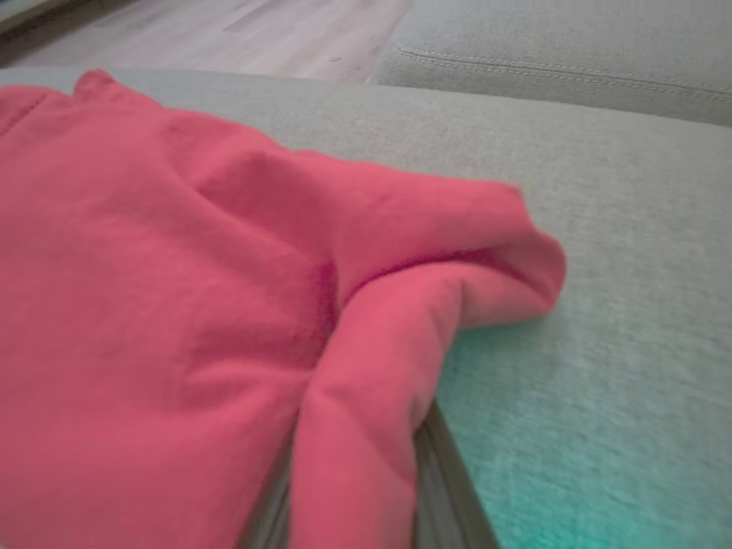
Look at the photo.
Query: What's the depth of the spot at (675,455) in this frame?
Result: 8.5 centimetres.
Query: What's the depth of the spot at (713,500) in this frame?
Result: 7.8 centimetres.
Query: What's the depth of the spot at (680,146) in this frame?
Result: 18.3 centimetres.
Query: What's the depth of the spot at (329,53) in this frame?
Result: 124.6 centimetres.
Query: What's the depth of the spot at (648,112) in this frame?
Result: 32.1 centimetres.
